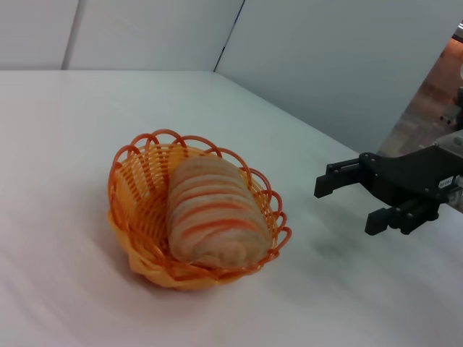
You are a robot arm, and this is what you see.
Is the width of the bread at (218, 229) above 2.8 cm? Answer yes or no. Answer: Yes.
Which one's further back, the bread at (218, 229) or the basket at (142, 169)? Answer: basket
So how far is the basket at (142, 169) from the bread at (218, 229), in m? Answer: 0.091
